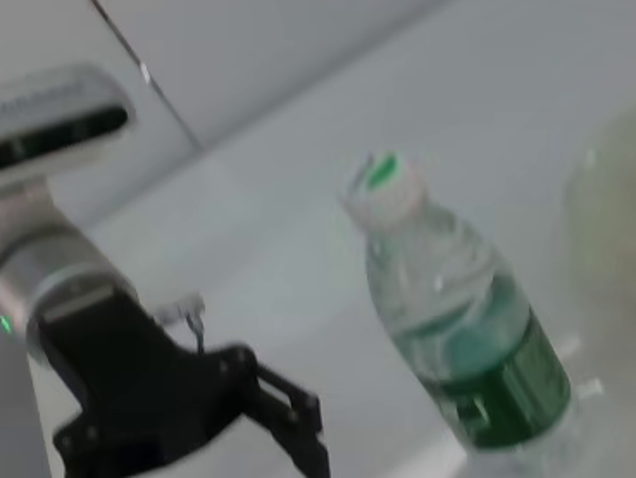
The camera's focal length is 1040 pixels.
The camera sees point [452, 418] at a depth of 46.4 cm.
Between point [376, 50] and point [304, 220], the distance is 23.5 cm.
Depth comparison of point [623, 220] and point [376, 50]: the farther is point [376, 50].
